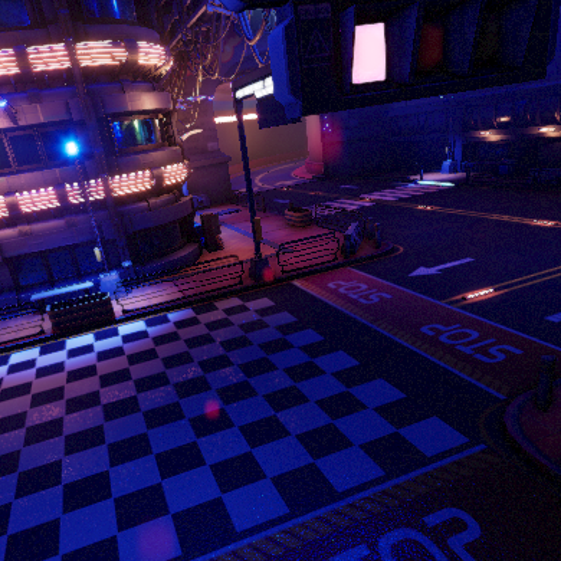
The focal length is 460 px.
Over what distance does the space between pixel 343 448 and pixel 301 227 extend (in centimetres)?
2015

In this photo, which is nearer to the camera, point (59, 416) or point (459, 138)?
point (59, 416)

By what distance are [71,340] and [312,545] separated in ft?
39.8

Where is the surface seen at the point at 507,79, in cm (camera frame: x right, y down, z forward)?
(198, -174, 451)

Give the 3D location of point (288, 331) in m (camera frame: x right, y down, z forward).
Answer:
(0.19, 1.64, 14.12)

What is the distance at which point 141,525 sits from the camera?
7122mm

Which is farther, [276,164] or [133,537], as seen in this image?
[276,164]

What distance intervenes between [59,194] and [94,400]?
387 inches

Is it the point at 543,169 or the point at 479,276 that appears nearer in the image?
the point at 479,276

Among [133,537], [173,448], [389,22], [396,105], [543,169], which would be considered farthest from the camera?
[396,105]

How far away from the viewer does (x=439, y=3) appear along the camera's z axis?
396 centimetres

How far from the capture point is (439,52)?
422cm

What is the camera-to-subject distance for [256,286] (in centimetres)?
1849

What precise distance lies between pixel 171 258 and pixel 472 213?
16315 millimetres

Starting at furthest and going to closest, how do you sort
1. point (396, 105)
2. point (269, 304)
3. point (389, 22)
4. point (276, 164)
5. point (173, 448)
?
point (276, 164) > point (396, 105) > point (269, 304) > point (173, 448) > point (389, 22)

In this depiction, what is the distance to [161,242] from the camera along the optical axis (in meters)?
21.8

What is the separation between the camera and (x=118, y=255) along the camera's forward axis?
67.0 feet

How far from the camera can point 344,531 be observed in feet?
22.0

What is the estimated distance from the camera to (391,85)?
406 cm

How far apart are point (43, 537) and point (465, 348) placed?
33.4 feet

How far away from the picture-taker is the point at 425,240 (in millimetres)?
22223

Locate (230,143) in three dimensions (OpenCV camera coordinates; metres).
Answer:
(-8.24, -21.18, 75.40)

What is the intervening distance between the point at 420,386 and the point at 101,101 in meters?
16.1
